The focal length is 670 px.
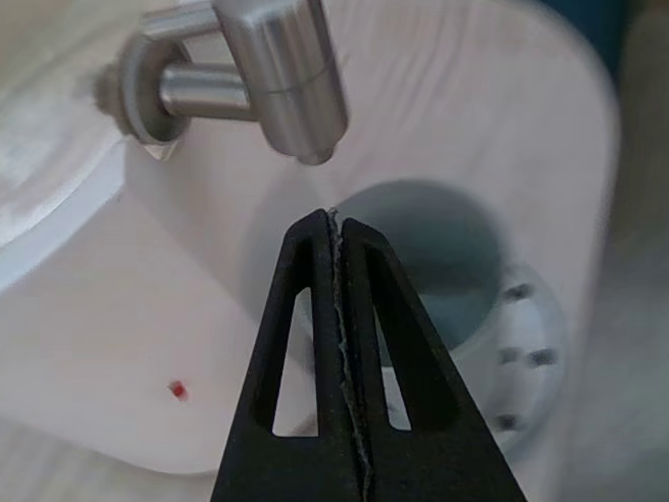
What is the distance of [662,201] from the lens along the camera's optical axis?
1139 millimetres

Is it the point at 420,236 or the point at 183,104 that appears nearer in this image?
the point at 183,104

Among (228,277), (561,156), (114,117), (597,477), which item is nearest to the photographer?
(114,117)

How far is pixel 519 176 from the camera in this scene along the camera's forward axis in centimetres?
41.8

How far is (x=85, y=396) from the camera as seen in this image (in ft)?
0.79

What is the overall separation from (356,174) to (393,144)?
0.03m

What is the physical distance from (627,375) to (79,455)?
861mm

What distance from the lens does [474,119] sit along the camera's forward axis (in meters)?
0.45

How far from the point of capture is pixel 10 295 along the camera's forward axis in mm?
176

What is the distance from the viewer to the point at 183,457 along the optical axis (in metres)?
0.34

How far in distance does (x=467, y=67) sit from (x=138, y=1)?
12.09 inches

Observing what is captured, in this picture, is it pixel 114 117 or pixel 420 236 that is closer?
pixel 114 117

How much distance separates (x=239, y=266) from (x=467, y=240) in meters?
0.09

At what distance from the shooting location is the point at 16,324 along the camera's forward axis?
187 millimetres

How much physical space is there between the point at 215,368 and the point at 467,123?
0.26 metres

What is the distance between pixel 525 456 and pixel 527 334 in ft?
0.21

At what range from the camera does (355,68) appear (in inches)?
19.73

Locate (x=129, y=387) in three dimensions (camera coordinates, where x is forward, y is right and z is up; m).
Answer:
(0.249, -0.079, -0.052)

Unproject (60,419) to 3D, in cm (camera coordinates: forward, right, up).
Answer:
(25.8, -11.1, -6.8)

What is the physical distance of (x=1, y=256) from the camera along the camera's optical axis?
0.580 feet

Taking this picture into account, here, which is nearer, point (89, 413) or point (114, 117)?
point (114, 117)

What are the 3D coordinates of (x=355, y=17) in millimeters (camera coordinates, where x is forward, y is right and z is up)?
(526, 15, 183)

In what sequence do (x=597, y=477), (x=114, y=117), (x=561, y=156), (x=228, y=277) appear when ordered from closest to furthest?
(x=114, y=117)
(x=228, y=277)
(x=561, y=156)
(x=597, y=477)
